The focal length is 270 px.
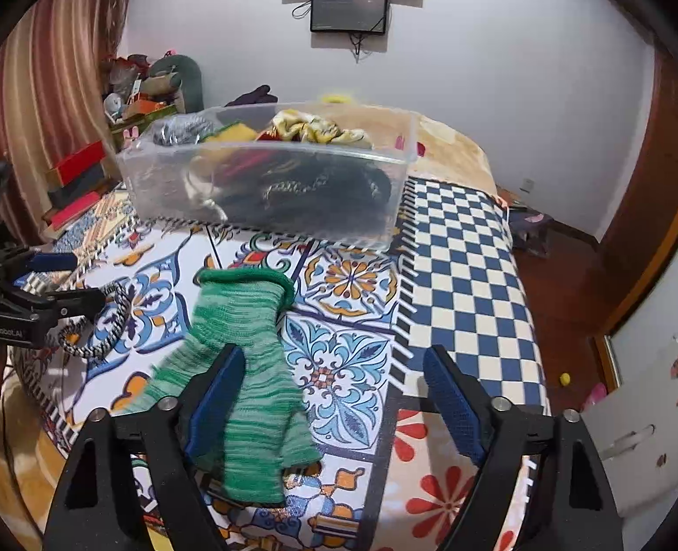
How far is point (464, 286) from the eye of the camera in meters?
0.172

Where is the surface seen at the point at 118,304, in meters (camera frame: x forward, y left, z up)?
(0.143, 0.154, -0.019)

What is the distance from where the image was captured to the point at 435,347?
10.7cm

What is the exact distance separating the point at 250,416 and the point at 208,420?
0.022 metres

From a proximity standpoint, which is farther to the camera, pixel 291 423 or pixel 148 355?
pixel 148 355

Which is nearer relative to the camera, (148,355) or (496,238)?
(148,355)

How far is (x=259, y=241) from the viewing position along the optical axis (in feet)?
0.644

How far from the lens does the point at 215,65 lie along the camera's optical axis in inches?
47.12

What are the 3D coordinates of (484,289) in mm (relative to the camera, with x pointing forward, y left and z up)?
(169, -101, -10)

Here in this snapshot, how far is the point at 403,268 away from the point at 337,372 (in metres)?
0.088

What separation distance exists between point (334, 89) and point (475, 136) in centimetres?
85.1

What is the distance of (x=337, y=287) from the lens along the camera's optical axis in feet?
0.553

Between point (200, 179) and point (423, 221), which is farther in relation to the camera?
point (423, 221)

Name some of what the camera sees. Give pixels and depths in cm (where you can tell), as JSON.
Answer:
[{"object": "clear plastic bin", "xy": [270, 173]}, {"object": "green knitted glove", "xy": [248, 375], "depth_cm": 10.2}, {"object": "patterned cloth", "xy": [340, 375], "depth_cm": 12.8}, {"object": "white cabinet", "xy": [639, 428]}]

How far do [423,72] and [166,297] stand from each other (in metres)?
1.570

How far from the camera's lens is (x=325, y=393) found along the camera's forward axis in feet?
0.396

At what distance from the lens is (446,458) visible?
0.096 metres

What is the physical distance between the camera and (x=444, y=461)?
9.5 cm
